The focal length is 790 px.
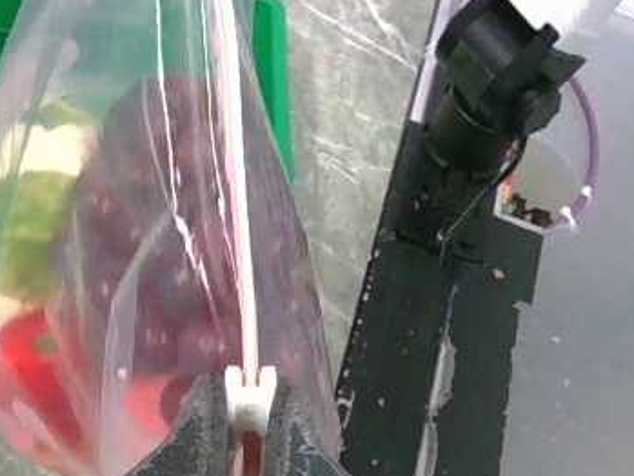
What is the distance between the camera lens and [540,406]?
0.536 m

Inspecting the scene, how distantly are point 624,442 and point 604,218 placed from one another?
7.49 inches

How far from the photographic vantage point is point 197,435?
110 millimetres

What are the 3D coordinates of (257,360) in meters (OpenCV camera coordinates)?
(-0.011, 0.023, 0.144)

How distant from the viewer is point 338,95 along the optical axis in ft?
2.141

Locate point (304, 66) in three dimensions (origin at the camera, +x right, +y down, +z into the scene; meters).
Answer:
(-0.011, -0.140, 0.660)

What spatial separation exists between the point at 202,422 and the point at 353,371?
41.1 centimetres

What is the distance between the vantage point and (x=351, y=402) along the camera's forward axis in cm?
50.7

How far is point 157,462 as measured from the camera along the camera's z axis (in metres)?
0.099

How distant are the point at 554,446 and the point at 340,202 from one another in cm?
23.0

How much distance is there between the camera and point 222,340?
153 millimetres

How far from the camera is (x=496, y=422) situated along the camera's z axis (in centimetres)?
52.0

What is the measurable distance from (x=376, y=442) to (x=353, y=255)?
0.140 m

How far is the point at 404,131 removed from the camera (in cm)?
64.6

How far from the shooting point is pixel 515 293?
1.909ft

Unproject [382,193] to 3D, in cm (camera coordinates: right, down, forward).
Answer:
(4.9, -3.3, 60.7)

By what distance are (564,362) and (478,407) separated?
82 mm
